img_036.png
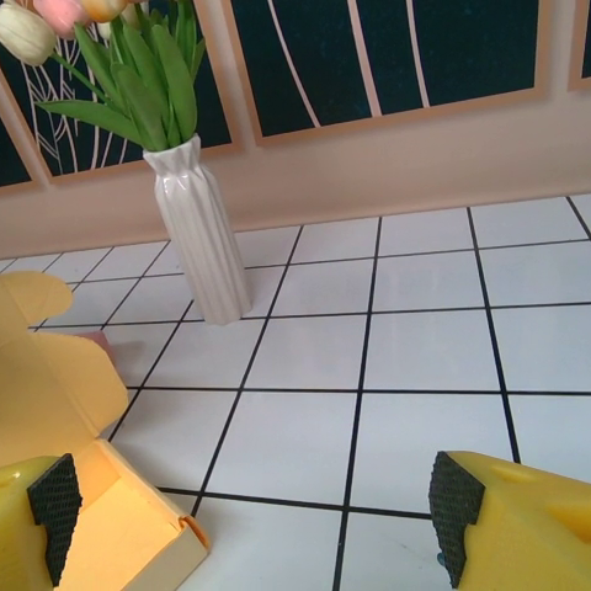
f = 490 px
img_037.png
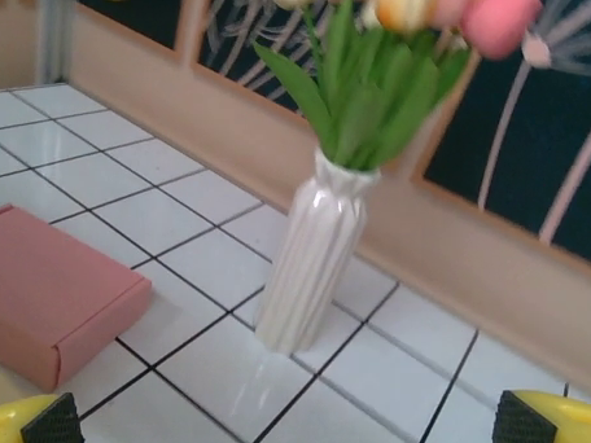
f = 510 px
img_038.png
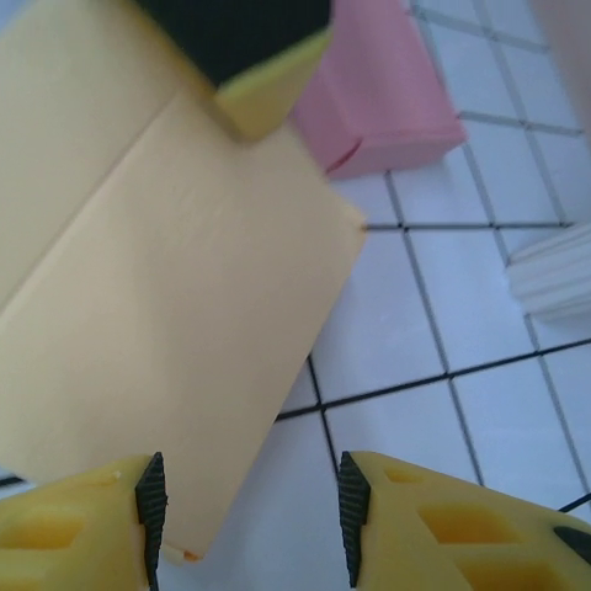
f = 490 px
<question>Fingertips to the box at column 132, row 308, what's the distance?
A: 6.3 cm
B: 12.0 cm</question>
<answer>A</answer>
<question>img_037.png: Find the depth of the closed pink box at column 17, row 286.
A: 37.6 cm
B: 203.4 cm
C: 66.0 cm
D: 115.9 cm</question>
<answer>A</answer>
